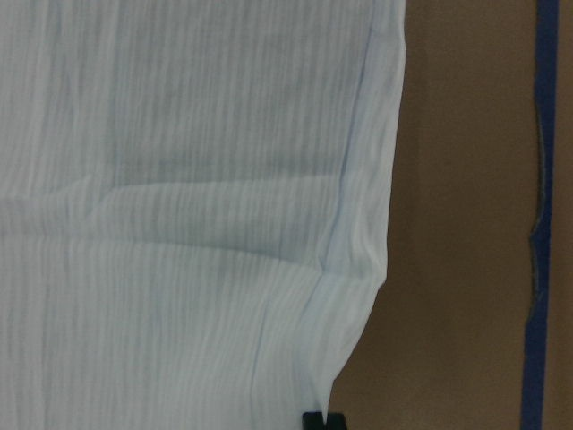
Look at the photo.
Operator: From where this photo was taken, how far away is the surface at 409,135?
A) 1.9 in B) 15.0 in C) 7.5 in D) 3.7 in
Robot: C
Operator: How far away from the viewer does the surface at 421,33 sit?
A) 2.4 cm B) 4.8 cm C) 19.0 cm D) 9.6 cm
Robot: C
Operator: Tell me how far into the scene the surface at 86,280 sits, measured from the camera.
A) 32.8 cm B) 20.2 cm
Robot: B
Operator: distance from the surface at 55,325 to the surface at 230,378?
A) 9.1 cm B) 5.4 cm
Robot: A
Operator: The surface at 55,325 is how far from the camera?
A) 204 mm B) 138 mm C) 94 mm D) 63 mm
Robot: A
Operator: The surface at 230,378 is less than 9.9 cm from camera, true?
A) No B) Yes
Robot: A
